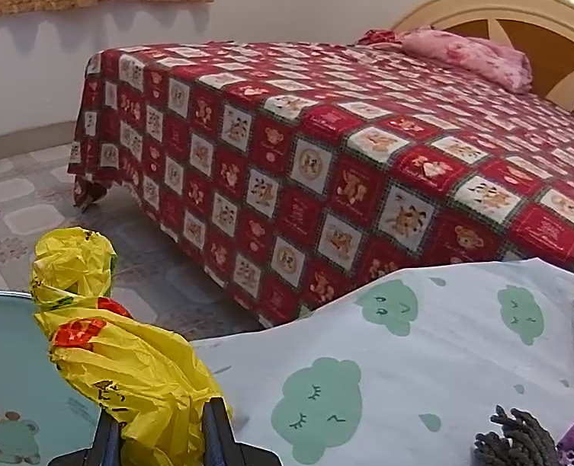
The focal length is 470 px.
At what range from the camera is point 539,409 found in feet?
0.855

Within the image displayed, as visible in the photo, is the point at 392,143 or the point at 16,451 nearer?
the point at 16,451

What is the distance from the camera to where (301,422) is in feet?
0.705

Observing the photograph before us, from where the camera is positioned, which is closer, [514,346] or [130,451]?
[130,451]

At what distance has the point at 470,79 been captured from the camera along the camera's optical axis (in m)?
1.859

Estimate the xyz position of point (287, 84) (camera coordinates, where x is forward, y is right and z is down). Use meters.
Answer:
(0.960, 0.012, -0.311)

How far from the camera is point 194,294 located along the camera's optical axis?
4.151 feet

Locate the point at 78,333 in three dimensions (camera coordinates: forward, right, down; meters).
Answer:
(0.113, -0.054, 0.026)

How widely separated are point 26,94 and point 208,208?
143.1 centimetres

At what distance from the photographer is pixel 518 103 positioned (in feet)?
5.368

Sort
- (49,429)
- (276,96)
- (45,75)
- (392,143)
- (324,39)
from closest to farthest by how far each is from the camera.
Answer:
(49,429), (392,143), (276,96), (45,75), (324,39)

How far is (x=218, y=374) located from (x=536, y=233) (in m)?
0.456

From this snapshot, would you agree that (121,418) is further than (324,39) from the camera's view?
No

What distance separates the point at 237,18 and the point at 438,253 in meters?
2.321

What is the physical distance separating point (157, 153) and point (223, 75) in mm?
293

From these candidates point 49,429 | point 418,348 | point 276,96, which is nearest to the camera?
point 418,348

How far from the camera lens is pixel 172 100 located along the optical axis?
1.034 metres

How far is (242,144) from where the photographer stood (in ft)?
2.965

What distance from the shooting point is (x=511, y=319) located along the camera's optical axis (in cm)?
33.1

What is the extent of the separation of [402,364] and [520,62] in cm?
232.5

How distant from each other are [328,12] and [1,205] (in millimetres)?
2446

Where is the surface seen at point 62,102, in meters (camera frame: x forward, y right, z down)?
(2.032, -1.039, -0.665)

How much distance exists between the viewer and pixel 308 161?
0.795 metres
